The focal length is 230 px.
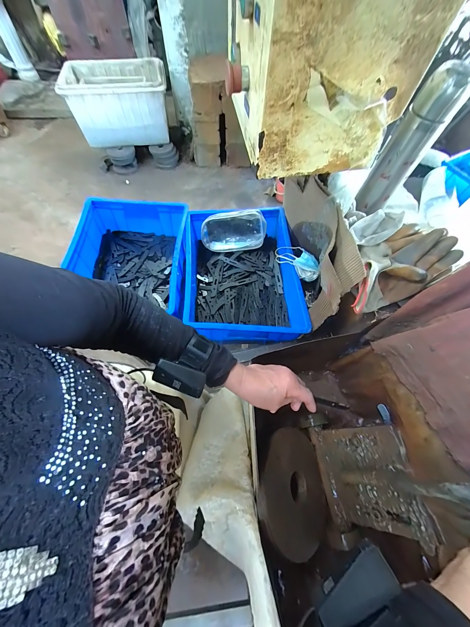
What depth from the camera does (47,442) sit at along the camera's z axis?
150mm

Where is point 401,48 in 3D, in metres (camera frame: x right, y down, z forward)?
(0.185, -0.295, 0.260)

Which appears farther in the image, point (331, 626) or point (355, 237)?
point (355, 237)

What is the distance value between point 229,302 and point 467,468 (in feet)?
1.784

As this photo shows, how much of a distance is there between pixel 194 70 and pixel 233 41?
1.669 meters

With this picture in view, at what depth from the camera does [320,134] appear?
1.070ft

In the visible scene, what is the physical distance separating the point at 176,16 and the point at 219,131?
62.5 centimetres

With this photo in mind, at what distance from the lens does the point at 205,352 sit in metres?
0.342

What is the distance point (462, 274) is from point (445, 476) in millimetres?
271

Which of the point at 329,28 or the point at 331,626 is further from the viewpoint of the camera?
the point at 329,28

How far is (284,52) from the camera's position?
0.818 feet

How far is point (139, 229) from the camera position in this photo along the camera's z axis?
2.590 ft

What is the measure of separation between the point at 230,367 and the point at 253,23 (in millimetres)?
439

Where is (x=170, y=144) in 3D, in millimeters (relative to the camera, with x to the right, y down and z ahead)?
(-484, -1271, 1755)

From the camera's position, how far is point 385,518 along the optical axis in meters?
0.373

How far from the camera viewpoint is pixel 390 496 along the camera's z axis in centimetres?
36.9

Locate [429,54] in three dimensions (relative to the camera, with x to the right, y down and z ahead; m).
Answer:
(0.224, -0.299, 0.269)

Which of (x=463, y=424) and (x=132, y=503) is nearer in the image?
(x=132, y=503)

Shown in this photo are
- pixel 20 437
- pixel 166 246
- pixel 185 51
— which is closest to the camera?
pixel 20 437

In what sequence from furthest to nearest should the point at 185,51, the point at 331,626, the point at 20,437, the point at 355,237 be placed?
the point at 185,51
the point at 355,237
the point at 331,626
the point at 20,437

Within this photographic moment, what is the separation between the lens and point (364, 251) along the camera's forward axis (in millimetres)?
447

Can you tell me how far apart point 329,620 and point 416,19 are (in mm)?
555

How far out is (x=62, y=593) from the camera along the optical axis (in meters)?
0.140
